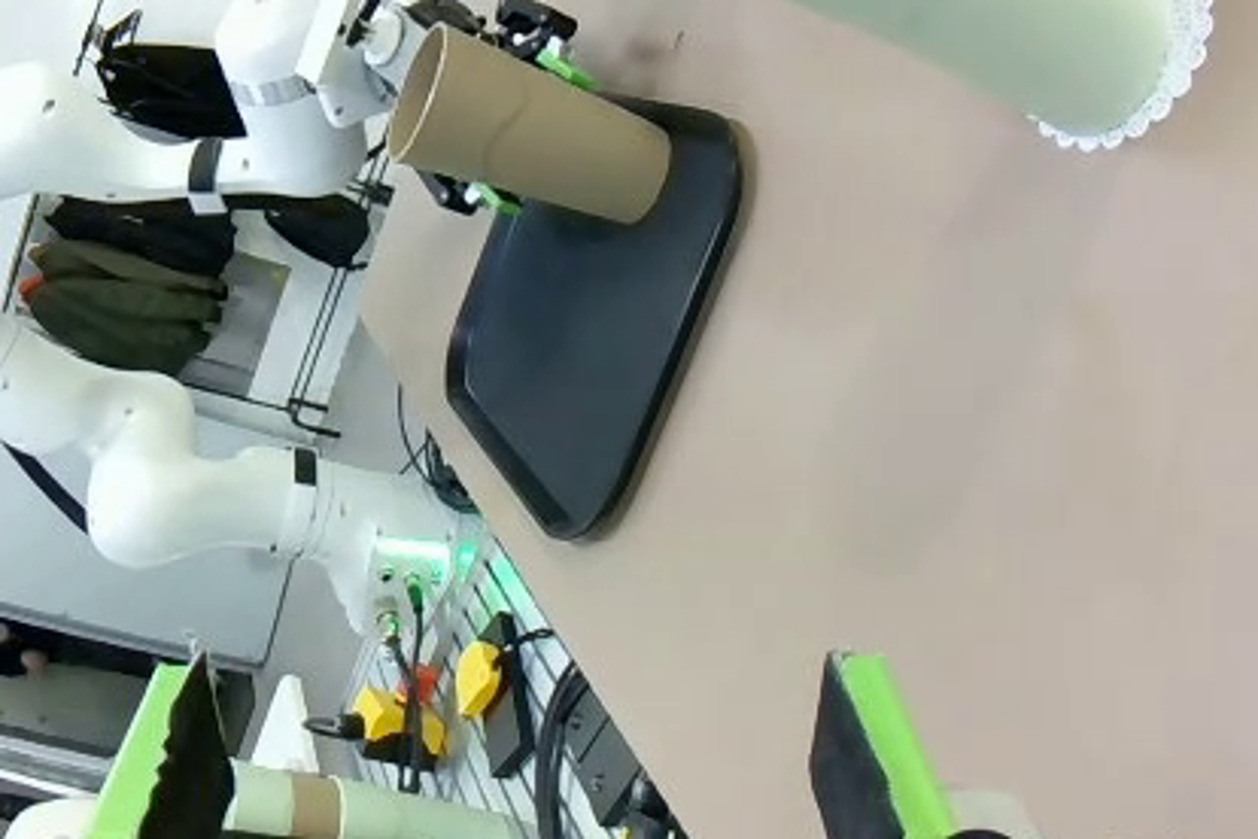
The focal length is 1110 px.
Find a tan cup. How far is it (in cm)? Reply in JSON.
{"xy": [490, 120], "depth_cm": 60.7}
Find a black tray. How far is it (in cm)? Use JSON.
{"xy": [584, 308], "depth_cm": 71.5}
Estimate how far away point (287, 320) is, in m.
4.561
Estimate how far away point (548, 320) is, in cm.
76.6
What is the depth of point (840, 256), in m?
0.487
